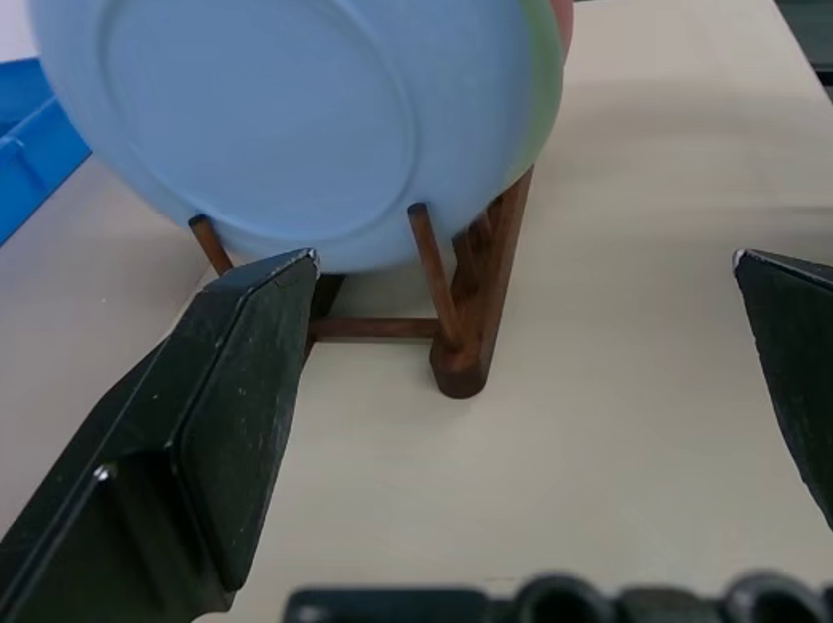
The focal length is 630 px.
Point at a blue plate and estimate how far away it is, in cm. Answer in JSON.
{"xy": [293, 72], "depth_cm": 20.5}
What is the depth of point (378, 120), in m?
0.213
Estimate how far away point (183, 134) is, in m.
0.231
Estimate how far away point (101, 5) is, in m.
0.197
